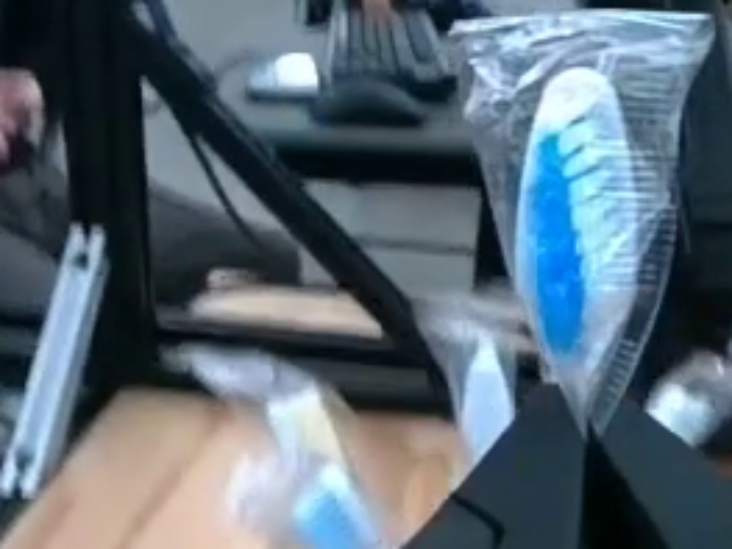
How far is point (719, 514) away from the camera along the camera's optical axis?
68 mm

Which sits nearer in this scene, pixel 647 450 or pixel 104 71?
pixel 647 450

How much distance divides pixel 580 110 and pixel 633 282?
2.4 cm

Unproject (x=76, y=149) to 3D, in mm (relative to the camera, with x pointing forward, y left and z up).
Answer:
(535, 160, 71)

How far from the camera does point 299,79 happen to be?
104.4 cm

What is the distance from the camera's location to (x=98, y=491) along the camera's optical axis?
509mm

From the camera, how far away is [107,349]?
590 mm

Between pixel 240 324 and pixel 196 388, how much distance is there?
0.06m

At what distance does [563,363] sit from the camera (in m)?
0.10

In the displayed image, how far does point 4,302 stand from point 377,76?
0.48 meters

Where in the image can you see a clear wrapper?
(574, 154)

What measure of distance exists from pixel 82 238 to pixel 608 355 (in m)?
0.50

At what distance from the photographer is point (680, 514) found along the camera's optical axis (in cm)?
6.9

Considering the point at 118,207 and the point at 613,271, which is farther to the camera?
the point at 118,207

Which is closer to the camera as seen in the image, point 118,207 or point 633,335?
point 633,335

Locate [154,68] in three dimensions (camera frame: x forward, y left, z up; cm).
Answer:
(50.9, 11.2, 11.2)

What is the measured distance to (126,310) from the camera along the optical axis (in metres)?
0.58

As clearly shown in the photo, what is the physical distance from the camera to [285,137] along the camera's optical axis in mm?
912
